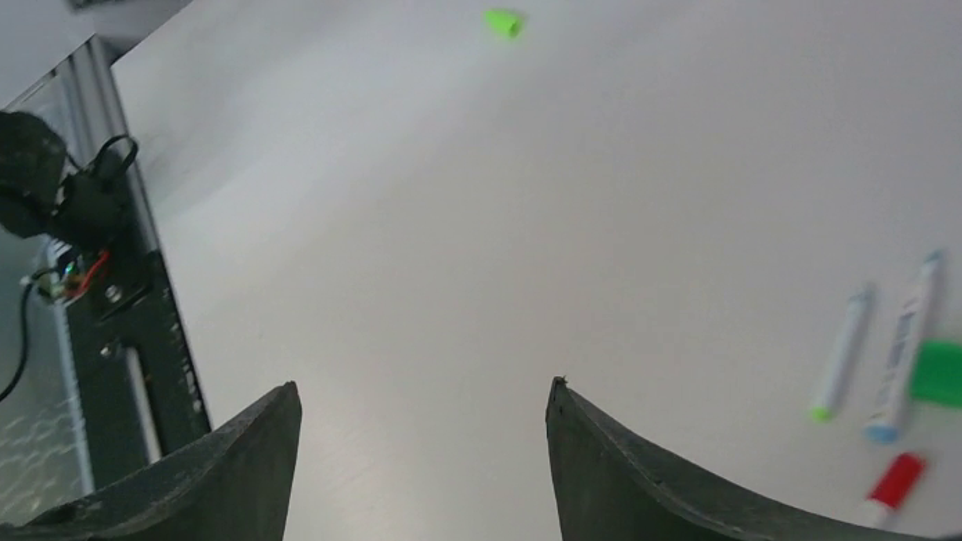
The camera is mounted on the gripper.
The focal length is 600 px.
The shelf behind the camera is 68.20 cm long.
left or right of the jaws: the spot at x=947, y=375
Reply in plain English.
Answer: Compared with the jaws, the spot at x=947, y=375 is off to the right.
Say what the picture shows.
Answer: A gripper's two fingers reach over a pale surface with a few marker-like pens and small coloured items on it.
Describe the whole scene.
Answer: A pale, mostly empty tabletop fills the view, with two gripper fingers at the bottom edge. Pen-like items and a green block lie on the right, and a small bright green piece sits near the top. On the left is a metal frame with dark equipment and some wires.
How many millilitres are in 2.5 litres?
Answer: 2500 millilitres
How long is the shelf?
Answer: 68.20 cm
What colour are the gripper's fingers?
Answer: The gripper's fingers are black.
